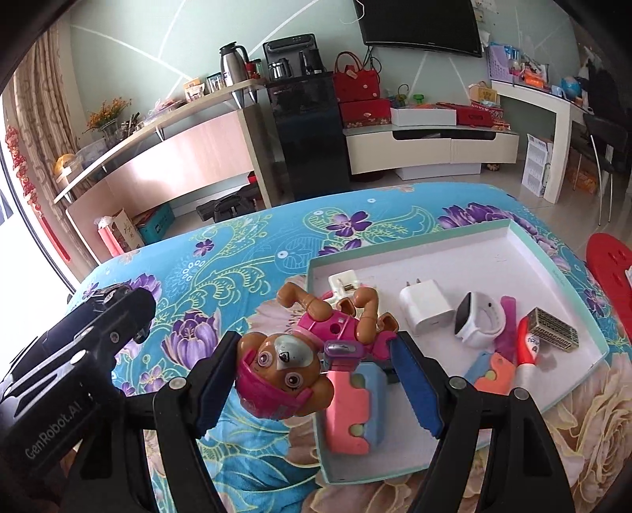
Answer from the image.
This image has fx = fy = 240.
What is the Euclidean distance between the shallow white box at x=416, y=241 and the white smartwatch at x=478, y=320 (centimeters)? Answer: 13.0 cm
How far off is the white smartwatch at x=478, y=320 from whoever took this picture (centimeters)? Answer: 16.8 cm
What distance is the white charger at x=425, y=310 from the camera at (centimeters)? Answer: 19.6 cm
